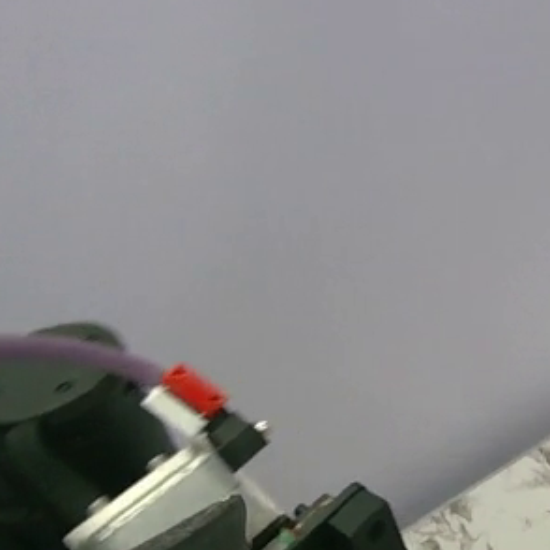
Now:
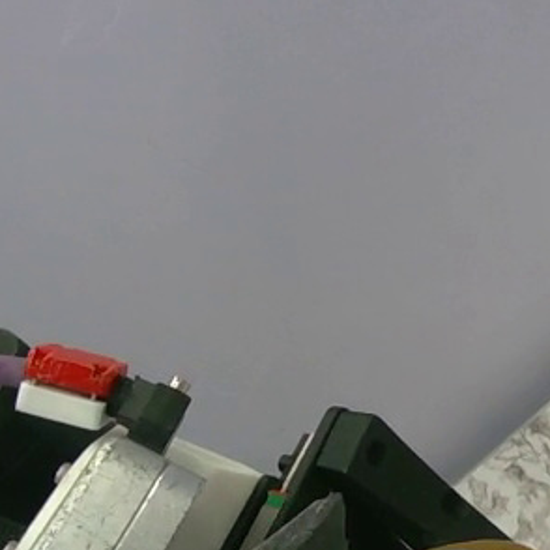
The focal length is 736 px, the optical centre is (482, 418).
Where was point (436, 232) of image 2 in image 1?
[399, 320]
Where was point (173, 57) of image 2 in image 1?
[208, 131]
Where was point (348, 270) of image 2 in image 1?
[316, 338]
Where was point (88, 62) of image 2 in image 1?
[134, 121]
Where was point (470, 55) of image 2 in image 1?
[457, 179]
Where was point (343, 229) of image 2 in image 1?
[319, 302]
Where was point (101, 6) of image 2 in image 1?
[158, 79]
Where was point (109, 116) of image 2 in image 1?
[139, 168]
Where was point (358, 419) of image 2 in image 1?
moved
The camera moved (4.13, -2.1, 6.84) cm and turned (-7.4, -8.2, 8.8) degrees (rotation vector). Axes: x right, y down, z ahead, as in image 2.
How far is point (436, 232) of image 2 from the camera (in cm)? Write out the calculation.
Same point in image 1: (399, 320)
Lens distortion: small
Corrected for the turn = (399, 320) rotated by (7.4, 8.2, -8.8) degrees = (482, 228)
Parallax in x = 482 − 436 = 46 px
Pixels from centre = 482 − 482 = 0 px
Depth = (focal length × move right − pixels from centre × move ahead) / parallax = (736 × 4.13 − 0 × 6.84) / 46 = (3039.68 − 0) / 46 = 3039.68 / 46 = 66.1 cm
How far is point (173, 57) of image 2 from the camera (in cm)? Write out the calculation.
Same point in image 1: (208, 131)
Lens distortion: too large to triangulate
Depth ≈ 49.8 cm
